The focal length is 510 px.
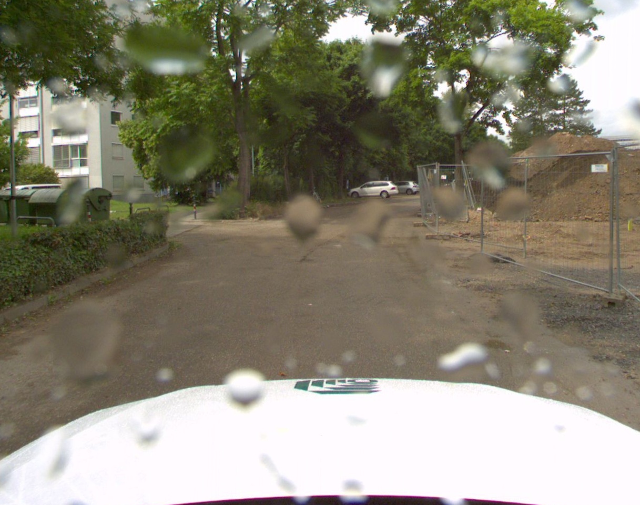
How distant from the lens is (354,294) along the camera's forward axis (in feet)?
23.8

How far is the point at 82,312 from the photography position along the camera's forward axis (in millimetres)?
6381

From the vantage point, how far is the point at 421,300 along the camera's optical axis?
269 inches

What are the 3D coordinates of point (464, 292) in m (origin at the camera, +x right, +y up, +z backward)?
(2.03, -0.53, -7.24)

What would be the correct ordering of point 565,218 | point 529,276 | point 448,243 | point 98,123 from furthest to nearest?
point 98,123
point 565,218
point 448,243
point 529,276

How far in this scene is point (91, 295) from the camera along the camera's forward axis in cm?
723

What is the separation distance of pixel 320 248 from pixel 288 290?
14.4ft

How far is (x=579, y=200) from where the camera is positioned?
673 inches

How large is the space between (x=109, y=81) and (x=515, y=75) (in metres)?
13.6

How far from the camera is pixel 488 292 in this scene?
281 inches

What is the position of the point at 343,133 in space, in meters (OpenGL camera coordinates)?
(1.61, 7.95, -33.63)

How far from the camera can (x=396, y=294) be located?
730 cm

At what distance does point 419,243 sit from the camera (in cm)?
1253

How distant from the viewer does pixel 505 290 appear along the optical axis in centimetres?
742

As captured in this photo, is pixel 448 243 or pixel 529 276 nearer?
pixel 529 276

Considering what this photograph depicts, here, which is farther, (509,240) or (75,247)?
(509,240)

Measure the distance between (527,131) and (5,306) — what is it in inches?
3157

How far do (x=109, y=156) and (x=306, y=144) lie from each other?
25338mm

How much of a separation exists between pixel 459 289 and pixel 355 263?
9.46ft

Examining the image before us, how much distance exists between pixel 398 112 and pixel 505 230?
21.6m

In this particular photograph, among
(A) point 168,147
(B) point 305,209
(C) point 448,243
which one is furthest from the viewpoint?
(A) point 168,147

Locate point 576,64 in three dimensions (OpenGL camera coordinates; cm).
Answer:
(887, 638, -1675)

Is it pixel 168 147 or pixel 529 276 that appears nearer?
pixel 529 276
